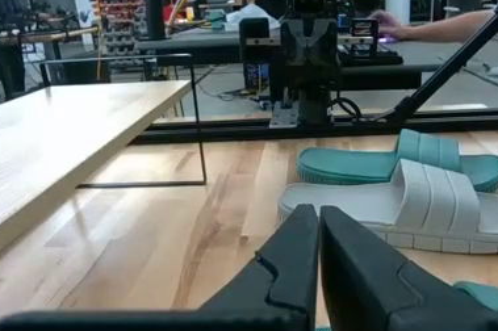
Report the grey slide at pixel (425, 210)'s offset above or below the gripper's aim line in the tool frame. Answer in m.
In the gripper frame, the vertical correction needed to align with the grey slide at pixel (425, 210) is 0.150 meters down.
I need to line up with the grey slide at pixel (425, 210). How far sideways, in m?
For the grey slide at pixel (425, 210): 0.136 meters to the right.
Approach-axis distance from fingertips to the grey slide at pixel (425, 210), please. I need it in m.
It's 0.284 meters.
